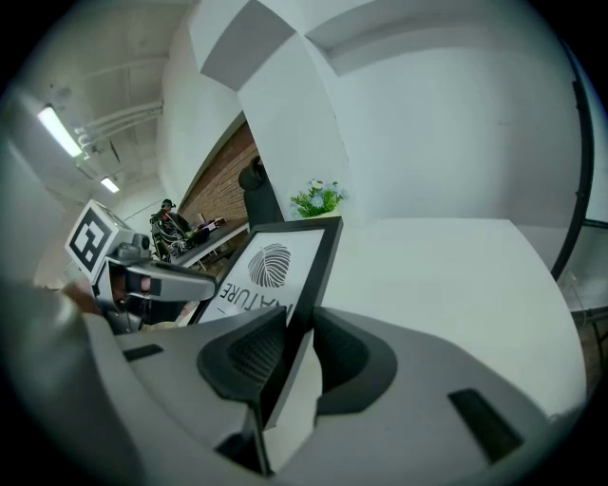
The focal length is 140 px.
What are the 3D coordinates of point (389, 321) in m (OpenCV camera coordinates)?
(0.131, 0.126, 0.181)

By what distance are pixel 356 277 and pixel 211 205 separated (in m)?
2.24

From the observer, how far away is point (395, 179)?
45.9cm

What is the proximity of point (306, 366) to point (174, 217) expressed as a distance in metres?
1.65

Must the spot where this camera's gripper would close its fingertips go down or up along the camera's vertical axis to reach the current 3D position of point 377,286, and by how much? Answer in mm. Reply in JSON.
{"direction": "down", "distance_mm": 37}

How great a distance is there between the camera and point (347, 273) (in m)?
0.30

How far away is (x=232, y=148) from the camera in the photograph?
100.6 cm

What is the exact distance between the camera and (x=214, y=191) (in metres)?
1.59

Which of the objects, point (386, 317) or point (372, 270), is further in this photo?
point (372, 270)

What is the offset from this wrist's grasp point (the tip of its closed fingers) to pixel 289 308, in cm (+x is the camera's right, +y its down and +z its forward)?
(-0.6, 1.0, 1.6)

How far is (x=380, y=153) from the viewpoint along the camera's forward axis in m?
0.44

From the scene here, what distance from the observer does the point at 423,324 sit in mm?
154

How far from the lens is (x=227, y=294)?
15.4cm

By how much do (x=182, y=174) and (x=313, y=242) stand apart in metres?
2.50

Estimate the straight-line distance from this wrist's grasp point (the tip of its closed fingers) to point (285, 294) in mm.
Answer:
28

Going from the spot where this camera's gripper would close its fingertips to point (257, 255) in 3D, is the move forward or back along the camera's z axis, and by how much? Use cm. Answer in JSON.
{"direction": "forward", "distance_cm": 7.2}

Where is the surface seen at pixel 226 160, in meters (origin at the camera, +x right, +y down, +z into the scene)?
(-0.702, -0.710, 1.130)

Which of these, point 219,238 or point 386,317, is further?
point 219,238

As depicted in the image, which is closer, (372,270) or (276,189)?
(372,270)

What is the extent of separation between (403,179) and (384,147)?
137 millimetres

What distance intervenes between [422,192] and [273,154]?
62.8cm

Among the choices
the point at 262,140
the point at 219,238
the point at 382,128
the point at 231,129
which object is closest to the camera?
the point at 382,128

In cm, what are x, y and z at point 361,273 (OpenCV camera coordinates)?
(12.2, 7.5, 28.6)

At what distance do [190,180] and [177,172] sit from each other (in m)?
0.65

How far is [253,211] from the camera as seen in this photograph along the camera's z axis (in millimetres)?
1000

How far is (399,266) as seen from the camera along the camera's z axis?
265mm

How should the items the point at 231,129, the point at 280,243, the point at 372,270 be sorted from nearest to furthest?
the point at 280,243, the point at 372,270, the point at 231,129
